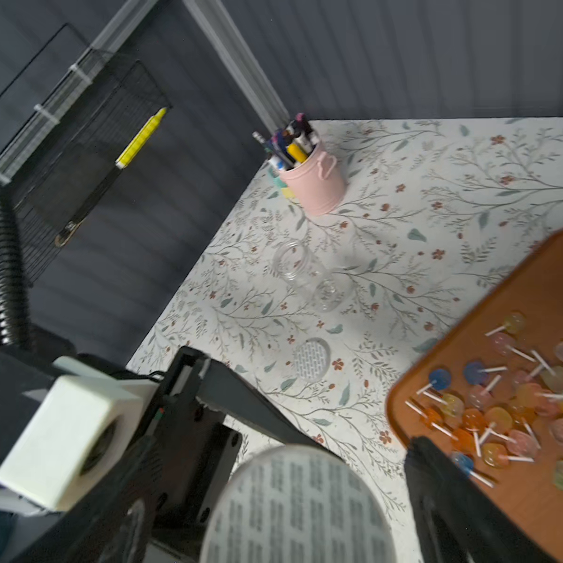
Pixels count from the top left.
Operator check: the loose lid left or right of TCP?
Answer: right
Tell me the along-axis distance from the gripper's tips to the loose lid. A rough figure will do.
Answer: 30 cm
